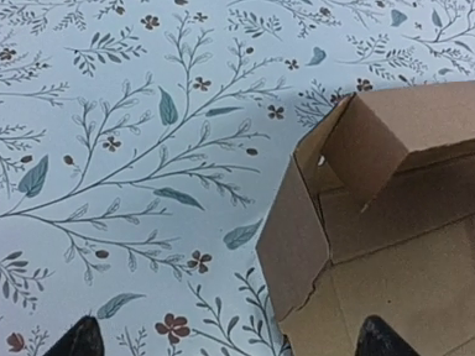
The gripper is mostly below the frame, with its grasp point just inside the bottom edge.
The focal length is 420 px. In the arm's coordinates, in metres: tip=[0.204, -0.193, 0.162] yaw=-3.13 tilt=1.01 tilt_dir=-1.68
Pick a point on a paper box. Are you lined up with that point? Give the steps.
Paper box: pixel (419, 244)
Going straight down, the gripper lands at: (180, 353)
Error right in the picture ≈ 0.159 m
Error up in the picture ≈ 0.067 m
Picture right, in the arm's axes = (cos(yaw), sin(yaw)) = (cos(-3.13), sin(-3.13)) = (-1.000, -0.012)
Picture up, in the arm's axes = (-sin(yaw), cos(yaw)) = (0.012, -1.000)
Move = error right × picture right + error up × picture up = 0.159 × (-1.000, -0.012) + 0.067 × (0.012, -1.000) = (-0.158, -0.069) m
Goal = tip + move = (0.204, -0.193) + (-0.158, -0.069) = (0.046, -0.262) m
Distance to move = √((-0.158)² + (-0.069)²) = 0.172 m
Lined up (within 0.02 m)? 0.172 ≥ 0.02, so no
